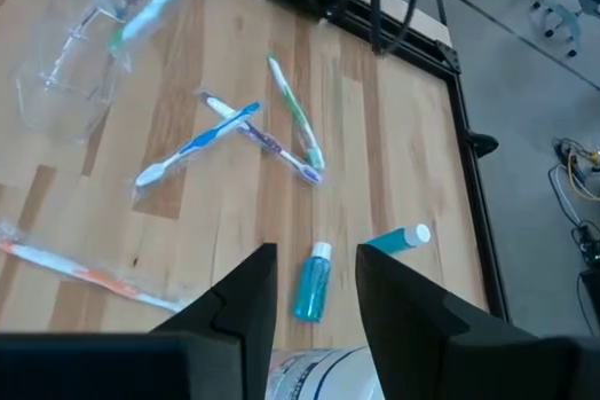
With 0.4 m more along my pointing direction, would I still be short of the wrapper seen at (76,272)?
no
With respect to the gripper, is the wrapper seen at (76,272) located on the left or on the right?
Left.
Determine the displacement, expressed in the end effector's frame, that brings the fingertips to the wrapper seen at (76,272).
0.190 m left, 0.120 m down, 0.182 m forward.
